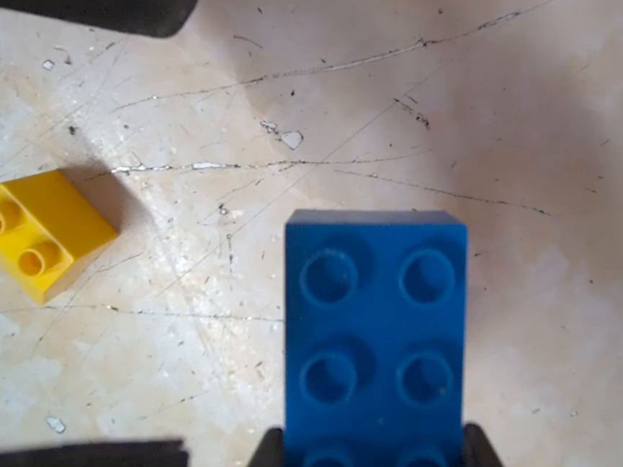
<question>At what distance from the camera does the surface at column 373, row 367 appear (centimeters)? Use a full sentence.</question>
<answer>Seen from the camera, the surface at column 373, row 367 lies at a depth of 8.4 centimeters.</answer>
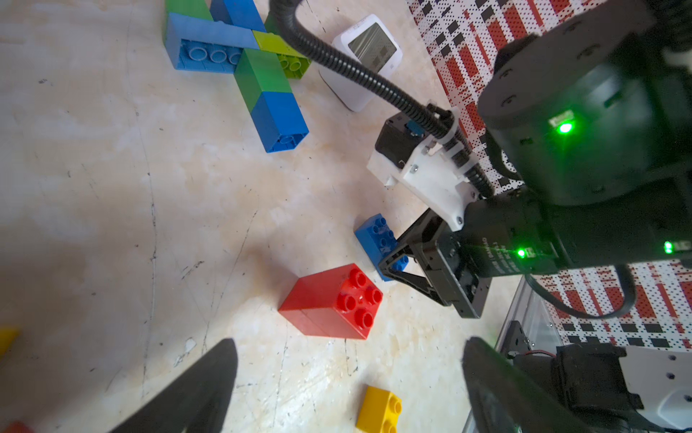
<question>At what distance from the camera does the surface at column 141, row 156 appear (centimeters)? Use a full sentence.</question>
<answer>Seen from the camera, the surface at column 141, row 156 lies at a depth of 16.5 centimeters.</answer>
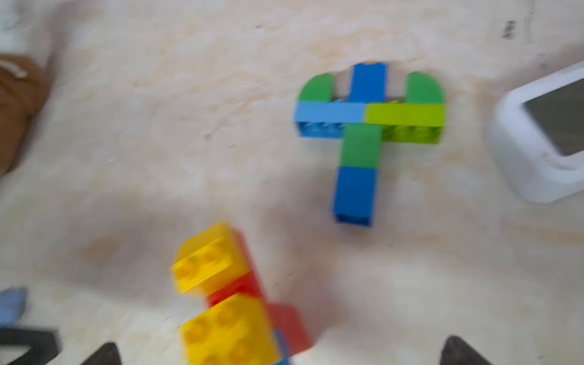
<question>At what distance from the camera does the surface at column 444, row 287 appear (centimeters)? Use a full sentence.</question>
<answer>Seen from the camera, the surface at column 444, row 287 lies at a depth of 25.5 centimeters.</answer>
